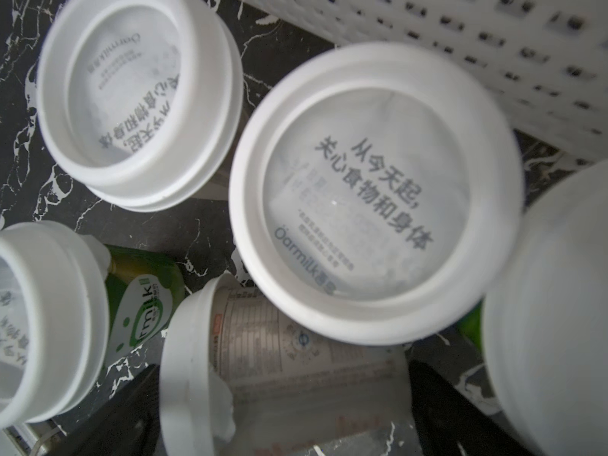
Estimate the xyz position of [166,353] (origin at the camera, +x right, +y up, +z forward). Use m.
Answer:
(-0.042, -0.036, 0.075)

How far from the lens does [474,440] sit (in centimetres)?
6.9

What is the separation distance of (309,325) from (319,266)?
0.048 feet

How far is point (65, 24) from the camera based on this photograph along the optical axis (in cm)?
9.1

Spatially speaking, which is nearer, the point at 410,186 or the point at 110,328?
the point at 410,186

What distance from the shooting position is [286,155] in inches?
2.79

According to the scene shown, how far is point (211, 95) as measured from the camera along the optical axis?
7.6 cm

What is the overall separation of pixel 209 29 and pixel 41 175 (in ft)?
0.666

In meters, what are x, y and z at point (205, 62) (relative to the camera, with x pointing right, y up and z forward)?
(-0.030, 0.046, 0.075)

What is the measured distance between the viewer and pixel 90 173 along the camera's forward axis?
7.7 cm

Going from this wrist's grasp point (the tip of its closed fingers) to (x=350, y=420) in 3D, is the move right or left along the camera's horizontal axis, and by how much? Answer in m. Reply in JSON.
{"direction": "right", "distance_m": 0.020}

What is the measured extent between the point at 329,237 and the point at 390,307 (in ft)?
0.072

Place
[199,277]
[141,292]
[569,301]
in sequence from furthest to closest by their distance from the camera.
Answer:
[199,277] > [141,292] > [569,301]

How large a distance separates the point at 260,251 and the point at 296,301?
0.015 meters

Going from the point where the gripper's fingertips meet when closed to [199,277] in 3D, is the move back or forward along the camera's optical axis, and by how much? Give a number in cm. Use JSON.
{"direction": "forward", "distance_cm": 5.8}

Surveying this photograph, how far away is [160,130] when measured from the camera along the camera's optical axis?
0.072 meters

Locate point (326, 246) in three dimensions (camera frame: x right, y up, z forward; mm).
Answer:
(6, -5, 70)

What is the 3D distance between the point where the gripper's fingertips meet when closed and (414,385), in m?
0.046

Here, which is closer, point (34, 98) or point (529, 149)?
point (529, 149)

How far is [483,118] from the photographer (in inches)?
2.25

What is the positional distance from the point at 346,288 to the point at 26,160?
0.877 feet

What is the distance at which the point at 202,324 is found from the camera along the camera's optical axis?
2.98 inches

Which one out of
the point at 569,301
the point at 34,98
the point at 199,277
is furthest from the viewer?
the point at 34,98

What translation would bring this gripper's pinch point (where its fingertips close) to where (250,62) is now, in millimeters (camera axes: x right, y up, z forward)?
(-27, 144, 59)

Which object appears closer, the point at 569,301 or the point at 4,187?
the point at 569,301

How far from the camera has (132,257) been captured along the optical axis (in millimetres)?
123
